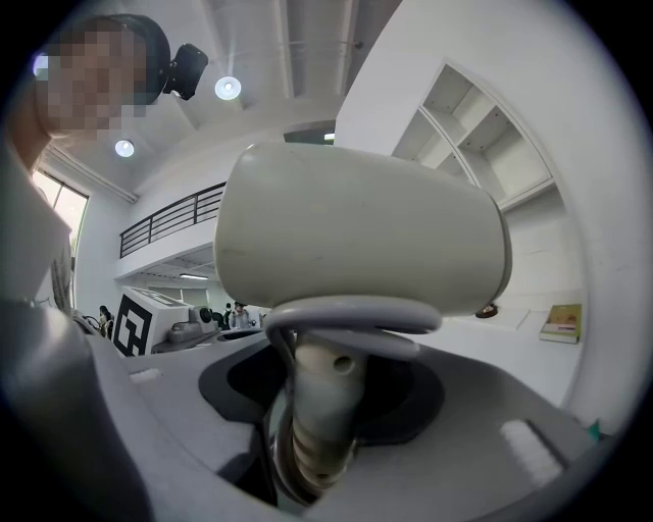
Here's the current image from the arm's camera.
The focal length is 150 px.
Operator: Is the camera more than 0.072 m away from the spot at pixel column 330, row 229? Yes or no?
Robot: no
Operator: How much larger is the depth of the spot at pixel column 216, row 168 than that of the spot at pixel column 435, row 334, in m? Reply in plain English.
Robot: 2.133 m behind.
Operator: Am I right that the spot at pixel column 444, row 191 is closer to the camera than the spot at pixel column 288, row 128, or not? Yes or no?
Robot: yes
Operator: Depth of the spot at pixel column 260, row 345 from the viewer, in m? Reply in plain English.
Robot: 0.067 m.
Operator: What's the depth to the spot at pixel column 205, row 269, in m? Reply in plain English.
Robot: Its depth is about 4.146 m.
